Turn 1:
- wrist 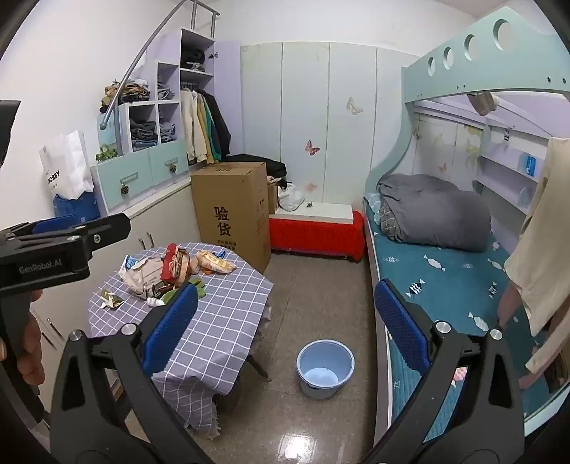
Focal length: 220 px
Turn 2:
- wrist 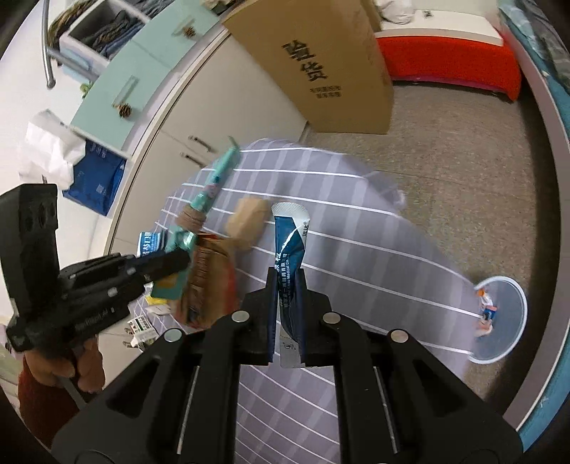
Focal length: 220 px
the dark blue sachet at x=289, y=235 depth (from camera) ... 0.1m
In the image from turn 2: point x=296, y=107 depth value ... 1.1m
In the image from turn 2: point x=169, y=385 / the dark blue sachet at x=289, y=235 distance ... 0.1m
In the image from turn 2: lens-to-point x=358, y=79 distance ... 0.7m
